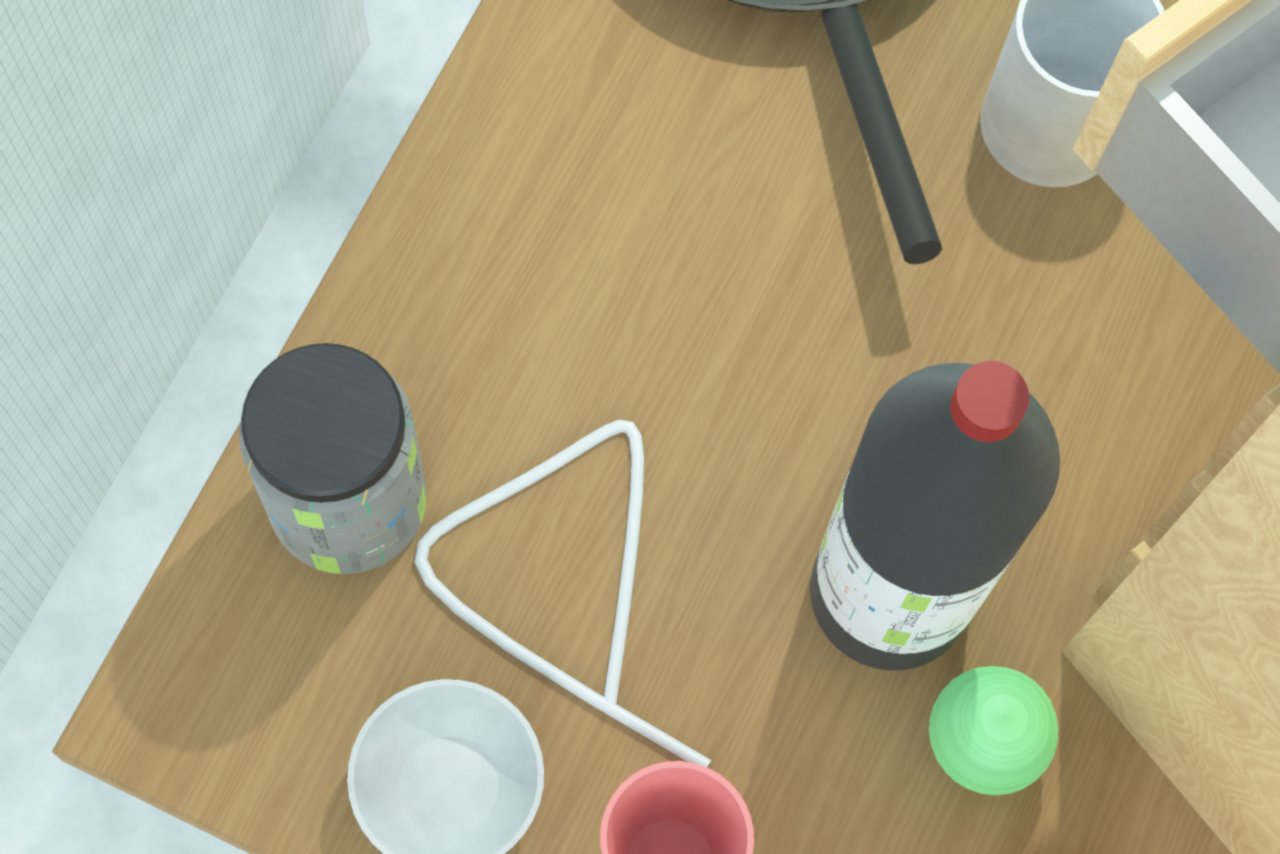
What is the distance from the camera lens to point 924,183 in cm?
129.9

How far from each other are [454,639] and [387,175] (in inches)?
10.87

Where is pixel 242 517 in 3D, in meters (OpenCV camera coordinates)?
(-0.216, 0.049, 1.221)

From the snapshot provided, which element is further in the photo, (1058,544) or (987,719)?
(1058,544)

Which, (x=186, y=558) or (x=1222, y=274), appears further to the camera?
(x=186, y=558)

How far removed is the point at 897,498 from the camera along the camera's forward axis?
3.219 feet

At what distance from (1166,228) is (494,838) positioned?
482mm

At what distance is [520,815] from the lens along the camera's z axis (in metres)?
1.152

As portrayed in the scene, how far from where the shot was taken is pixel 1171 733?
3.757 ft

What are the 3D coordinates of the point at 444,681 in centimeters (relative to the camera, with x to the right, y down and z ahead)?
(-10.1, 13.1, 116.1)

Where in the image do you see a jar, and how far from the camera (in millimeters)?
(334, 457), 1091 millimeters

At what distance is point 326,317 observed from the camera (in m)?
1.261

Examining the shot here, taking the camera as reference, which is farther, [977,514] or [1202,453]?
[1202,453]

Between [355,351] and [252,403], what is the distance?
0.056 meters

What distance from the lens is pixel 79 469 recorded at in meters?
1.925

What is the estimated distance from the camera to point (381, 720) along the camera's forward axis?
1159mm

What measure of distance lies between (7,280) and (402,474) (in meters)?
0.615

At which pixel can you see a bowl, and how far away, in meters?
(445, 771), 1.175 meters

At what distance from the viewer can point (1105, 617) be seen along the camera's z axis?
3.689 ft
